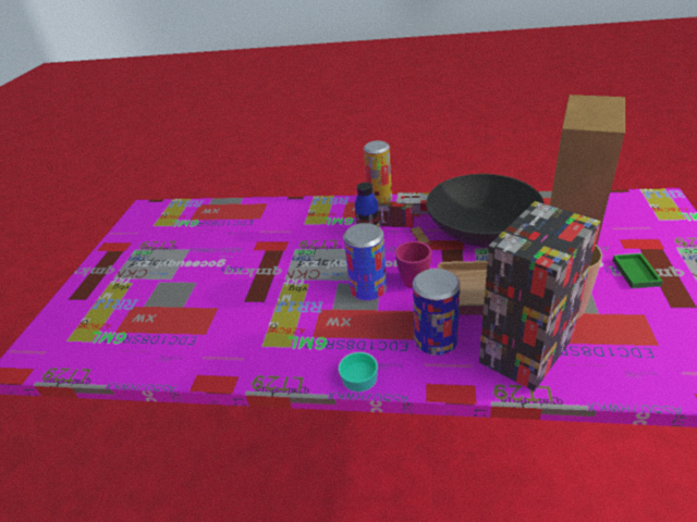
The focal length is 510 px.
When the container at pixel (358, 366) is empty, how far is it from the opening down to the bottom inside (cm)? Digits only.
1.8
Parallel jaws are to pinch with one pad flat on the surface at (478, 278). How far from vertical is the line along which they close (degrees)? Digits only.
0
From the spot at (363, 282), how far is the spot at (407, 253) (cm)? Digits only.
10.6
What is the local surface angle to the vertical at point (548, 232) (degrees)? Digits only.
90
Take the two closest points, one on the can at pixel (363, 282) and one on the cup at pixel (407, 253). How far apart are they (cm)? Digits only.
1.8
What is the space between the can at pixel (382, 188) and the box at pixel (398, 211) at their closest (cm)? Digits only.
6.0
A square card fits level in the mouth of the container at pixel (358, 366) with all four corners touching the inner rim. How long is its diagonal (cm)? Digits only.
5.2
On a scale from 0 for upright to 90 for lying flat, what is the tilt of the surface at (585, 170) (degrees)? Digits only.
0
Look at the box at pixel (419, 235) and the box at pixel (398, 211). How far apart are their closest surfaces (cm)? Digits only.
1.3
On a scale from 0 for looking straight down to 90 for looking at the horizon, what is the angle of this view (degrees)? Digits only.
52
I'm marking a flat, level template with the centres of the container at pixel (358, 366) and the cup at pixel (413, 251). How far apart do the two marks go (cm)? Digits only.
23.1
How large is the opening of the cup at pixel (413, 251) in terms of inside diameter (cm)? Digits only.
5.5
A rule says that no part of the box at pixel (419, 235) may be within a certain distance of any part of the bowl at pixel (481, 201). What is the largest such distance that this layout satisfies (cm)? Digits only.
3.1
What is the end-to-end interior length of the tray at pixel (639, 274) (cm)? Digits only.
6.8
